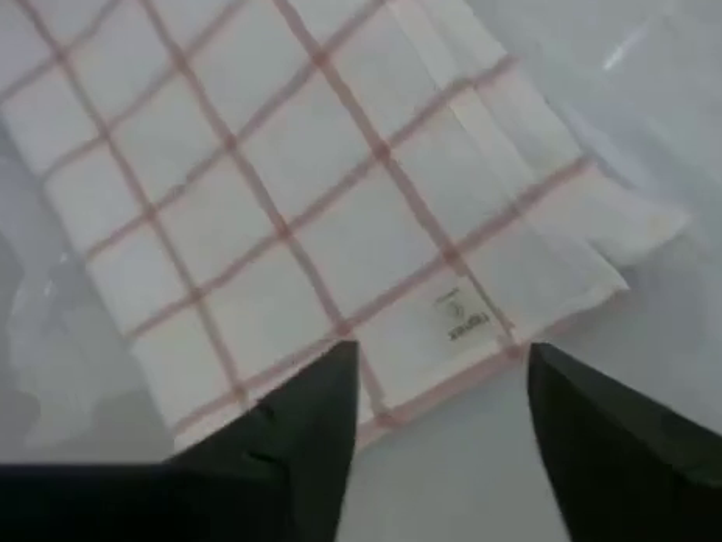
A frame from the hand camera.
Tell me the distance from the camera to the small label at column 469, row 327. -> 9.5 inches
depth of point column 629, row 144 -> 8.4 inches
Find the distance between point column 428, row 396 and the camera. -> 9.8 inches
